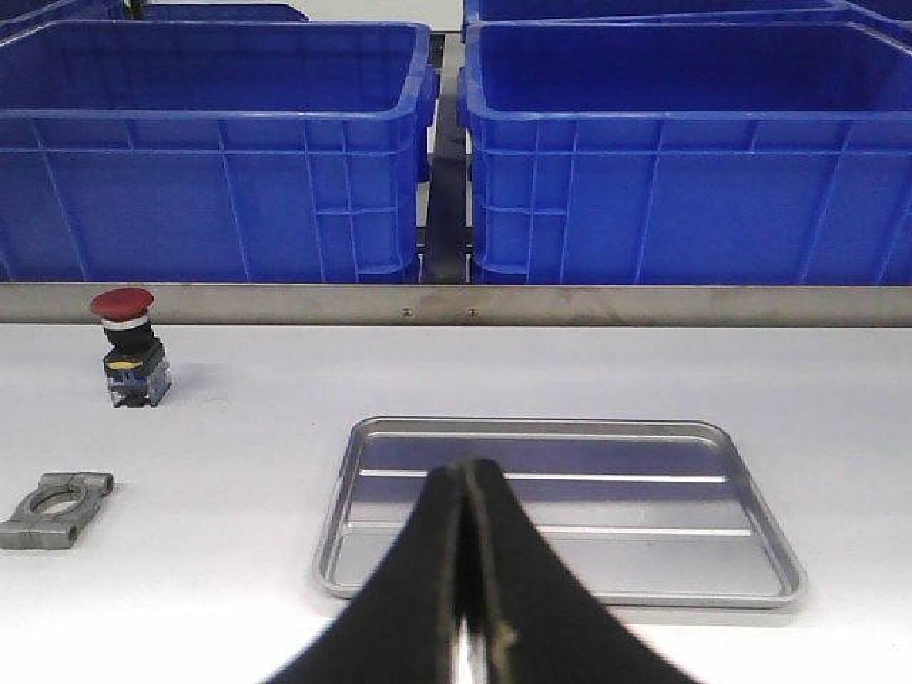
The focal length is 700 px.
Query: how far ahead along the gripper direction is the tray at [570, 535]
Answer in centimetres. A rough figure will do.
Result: 21
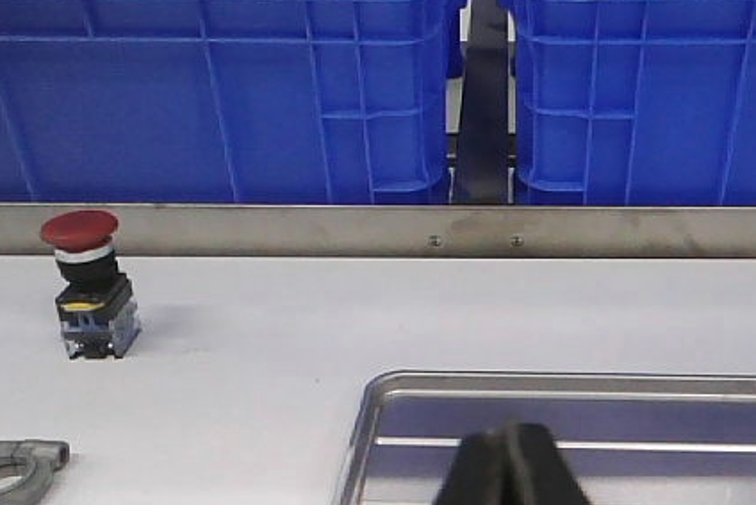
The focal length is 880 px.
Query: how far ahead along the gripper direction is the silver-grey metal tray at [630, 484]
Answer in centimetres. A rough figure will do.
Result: 23
